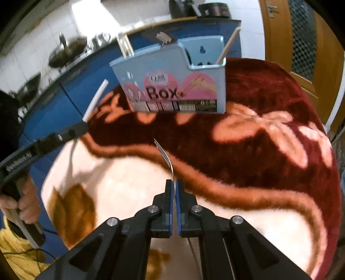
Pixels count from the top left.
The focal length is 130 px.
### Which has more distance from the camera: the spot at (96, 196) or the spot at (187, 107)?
The spot at (187, 107), it's more distant.

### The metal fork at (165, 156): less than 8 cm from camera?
No.

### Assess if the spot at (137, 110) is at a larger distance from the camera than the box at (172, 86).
Yes.

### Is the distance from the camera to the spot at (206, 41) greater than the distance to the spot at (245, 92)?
No.

